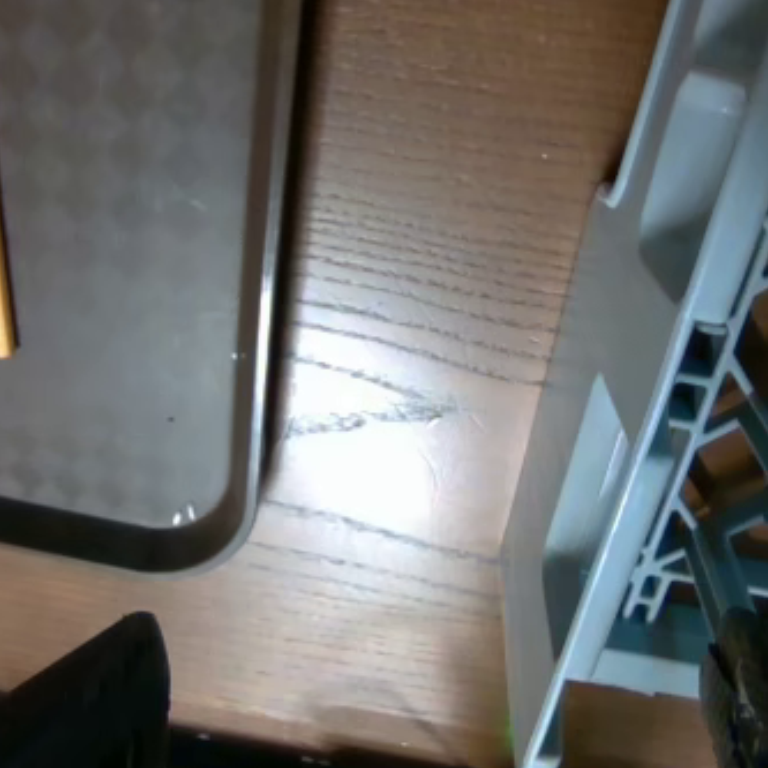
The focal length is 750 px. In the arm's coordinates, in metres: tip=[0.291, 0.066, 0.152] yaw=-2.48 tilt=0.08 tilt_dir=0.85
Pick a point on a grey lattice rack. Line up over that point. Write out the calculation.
Grey lattice rack: pixel (612, 577)
Spot straight below the gripper: (467, 292)
Gap right in the image ≈ 0.036 m
Gap up in the image ≈ -0.033 m
Image right, in the arm's axes = (cos(yaw), sin(yaw)) = (cos(-2.48), sin(-2.48)) = (-0.789, -0.614)
Image up, in the arm's axes = (-sin(yaw), cos(yaw)) = (0.614, -0.789)
Move = gap right × image right + gap up × image up = 0.036 × (-0.789, -0.614) + (-0.033) × (0.614, -0.789) = (-0.049, 0.004) m
Goal = tip + move = (0.291, 0.066) + (-0.049, 0.004) = (0.242, 0.070) m
Length of the move = √((-0.049)² + 0.004²) = 0.049 m
Already lined up (within 0.02 m)? 0.049 ≥ 0.02, so no
